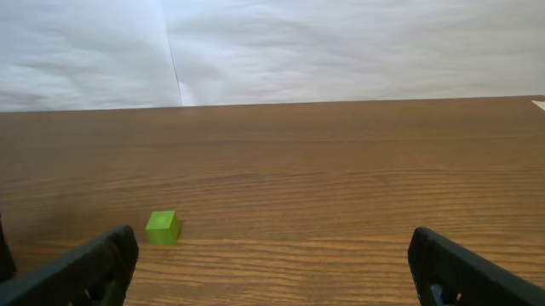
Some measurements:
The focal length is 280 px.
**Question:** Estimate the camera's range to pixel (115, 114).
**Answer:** approximately 24.8 inches

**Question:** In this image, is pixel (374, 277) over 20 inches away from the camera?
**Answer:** no

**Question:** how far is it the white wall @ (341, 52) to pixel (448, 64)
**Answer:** approximately 8.9 inches

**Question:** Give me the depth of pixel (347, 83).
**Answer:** approximately 24.0 inches

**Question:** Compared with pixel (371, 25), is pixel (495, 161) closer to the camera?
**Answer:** yes

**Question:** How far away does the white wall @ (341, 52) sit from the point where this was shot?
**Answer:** approximately 22.5 inches

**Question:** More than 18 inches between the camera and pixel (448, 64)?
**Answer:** yes

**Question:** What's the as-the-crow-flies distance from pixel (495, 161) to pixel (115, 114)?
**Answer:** approximately 28.8 inches

